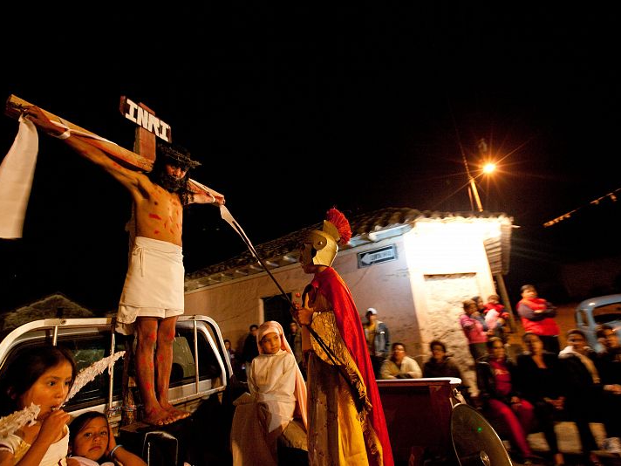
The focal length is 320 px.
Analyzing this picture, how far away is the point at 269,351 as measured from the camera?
376 centimetres

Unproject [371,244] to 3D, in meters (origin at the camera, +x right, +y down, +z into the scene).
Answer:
(1.64, 0.33, 8.62)

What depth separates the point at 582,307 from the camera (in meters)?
8.62

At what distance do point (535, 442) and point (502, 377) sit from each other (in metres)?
1.25

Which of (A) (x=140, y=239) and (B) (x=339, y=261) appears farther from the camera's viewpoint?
(B) (x=339, y=261)

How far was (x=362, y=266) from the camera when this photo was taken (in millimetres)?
8690

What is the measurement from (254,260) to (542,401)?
8025 millimetres

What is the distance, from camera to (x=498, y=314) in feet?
23.3

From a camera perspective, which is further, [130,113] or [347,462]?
[130,113]

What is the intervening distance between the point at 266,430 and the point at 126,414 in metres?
1.34

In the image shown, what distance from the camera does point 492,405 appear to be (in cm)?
501

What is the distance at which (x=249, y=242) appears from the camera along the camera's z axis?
3.24 meters

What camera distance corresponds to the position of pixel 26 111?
2.17 metres

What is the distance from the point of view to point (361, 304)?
27.8 feet

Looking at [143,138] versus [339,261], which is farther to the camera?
[339,261]

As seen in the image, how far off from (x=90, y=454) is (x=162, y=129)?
10.1 ft

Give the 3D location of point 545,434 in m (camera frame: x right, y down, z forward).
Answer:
(3.38, 2.90, 4.68)

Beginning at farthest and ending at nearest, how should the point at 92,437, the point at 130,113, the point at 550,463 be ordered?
the point at 550,463 > the point at 130,113 > the point at 92,437

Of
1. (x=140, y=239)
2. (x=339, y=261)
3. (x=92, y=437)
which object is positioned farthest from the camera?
(x=339, y=261)

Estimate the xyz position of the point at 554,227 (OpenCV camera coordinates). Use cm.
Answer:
(1448, -31, 1940)

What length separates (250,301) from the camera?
11.2 m

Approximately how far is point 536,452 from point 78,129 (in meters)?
7.06

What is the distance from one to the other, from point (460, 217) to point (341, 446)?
674 centimetres
